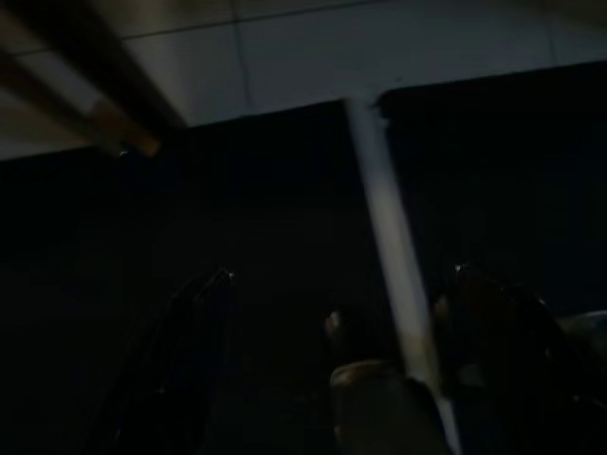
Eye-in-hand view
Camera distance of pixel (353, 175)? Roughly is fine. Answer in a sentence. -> The distance from the camera to pixel (353, 175) is 67 cm.
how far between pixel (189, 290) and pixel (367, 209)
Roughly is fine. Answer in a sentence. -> The actual distance between pixel (189, 290) and pixel (367, 209) is close to 59 cm.
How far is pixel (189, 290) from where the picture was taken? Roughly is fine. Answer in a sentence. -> The picture puts pixel (189, 290) at a depth of 9 cm.
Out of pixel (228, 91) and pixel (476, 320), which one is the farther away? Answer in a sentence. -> Of pixel (228, 91) and pixel (476, 320), the more remote from the camera is pixel (228, 91).
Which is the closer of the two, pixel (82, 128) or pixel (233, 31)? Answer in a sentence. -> Looking at pixel (82, 128) and pixel (233, 31), the camera sits closer to pixel (82, 128).
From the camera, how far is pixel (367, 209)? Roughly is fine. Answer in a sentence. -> Judging by eye, pixel (367, 209) is 67 cm from the camera.
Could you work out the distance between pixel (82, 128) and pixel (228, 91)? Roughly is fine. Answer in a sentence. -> As the crow flies, pixel (82, 128) to pixel (228, 91) is 24 cm.
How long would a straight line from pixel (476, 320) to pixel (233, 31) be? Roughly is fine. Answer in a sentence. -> Pixel (476, 320) and pixel (233, 31) sit about 73 cm from each other.
